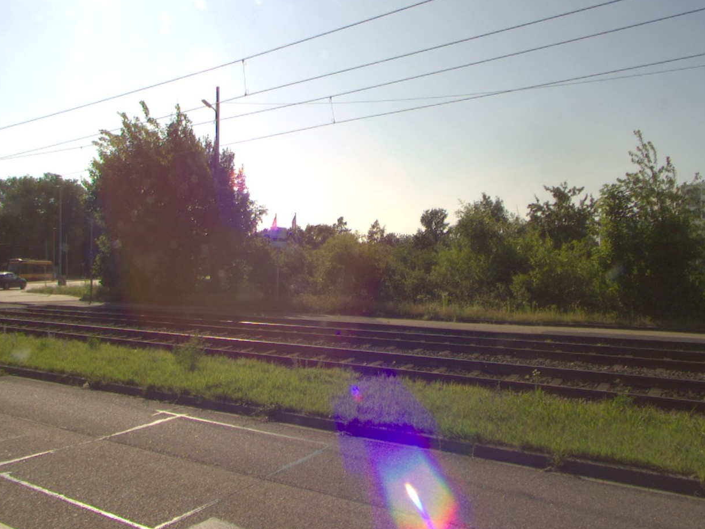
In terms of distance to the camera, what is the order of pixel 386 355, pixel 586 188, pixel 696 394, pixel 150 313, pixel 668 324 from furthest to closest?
pixel 586 188
pixel 150 313
pixel 668 324
pixel 386 355
pixel 696 394

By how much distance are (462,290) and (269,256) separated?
1075 centimetres

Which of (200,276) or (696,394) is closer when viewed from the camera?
(696,394)

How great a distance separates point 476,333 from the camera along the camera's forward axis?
1495 centimetres

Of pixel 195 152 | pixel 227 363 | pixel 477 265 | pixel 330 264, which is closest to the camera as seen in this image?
pixel 227 363

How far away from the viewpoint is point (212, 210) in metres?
29.2

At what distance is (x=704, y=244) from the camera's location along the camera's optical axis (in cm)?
1827

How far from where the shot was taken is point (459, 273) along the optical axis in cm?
2595

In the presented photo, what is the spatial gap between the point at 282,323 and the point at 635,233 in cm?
1188

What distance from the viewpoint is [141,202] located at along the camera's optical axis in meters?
30.3

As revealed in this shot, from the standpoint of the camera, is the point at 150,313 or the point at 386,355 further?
the point at 150,313

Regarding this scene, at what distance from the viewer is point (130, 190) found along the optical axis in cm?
3056

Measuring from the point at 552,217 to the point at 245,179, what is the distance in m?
20.1

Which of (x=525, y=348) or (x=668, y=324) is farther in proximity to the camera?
(x=668, y=324)

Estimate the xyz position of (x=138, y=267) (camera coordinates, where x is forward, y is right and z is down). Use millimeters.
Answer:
(32791, -12855, 171)

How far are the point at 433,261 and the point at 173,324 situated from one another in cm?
1405

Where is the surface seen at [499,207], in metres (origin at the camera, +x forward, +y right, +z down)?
(75.86, 18.96, -7.17)

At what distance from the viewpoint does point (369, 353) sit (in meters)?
11.3

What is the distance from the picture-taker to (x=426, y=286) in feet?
80.9

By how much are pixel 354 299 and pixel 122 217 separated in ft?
57.9

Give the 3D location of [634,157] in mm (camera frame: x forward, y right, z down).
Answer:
(18890, 8941, -3270)

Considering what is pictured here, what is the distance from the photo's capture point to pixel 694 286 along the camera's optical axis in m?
18.4

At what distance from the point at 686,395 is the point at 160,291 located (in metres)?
28.4
